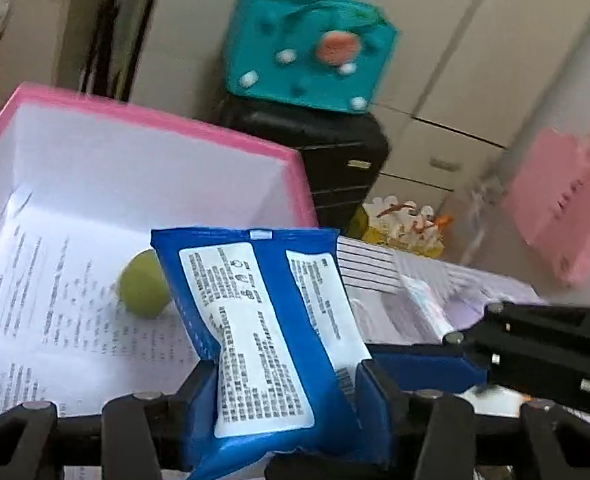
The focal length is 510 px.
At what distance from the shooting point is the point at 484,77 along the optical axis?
120.1 cm

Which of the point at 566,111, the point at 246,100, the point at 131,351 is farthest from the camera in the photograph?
the point at 566,111

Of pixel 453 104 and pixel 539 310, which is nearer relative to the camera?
pixel 539 310

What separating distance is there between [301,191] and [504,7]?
1027 millimetres

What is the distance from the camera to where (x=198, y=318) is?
163mm

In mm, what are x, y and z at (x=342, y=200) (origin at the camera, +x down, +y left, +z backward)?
(-86, -101, -1096)

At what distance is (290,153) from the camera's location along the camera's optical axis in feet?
1.199

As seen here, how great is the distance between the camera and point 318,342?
166 mm

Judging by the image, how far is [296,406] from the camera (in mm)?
145

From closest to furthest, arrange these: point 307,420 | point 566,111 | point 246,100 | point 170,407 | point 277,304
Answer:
point 170,407
point 307,420
point 277,304
point 246,100
point 566,111

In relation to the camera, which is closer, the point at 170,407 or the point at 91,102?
the point at 170,407

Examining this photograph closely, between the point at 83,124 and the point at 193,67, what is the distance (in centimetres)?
78.1

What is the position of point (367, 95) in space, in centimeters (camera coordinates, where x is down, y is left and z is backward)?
(-28.9, -14.5, -99.0)

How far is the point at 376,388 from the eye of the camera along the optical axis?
0.415 feet

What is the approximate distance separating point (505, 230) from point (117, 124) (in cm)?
120.6

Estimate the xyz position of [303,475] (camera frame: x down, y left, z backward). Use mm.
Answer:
(66, -3, -133)

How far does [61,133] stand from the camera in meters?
0.326

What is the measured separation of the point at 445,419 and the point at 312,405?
0.059m

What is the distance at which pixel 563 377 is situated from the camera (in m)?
0.154

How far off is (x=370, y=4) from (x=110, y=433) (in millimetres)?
1102

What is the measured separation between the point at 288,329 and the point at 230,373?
0.091ft

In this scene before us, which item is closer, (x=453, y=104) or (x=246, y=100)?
(x=246, y=100)

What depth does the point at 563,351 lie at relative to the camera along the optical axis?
16.0 cm
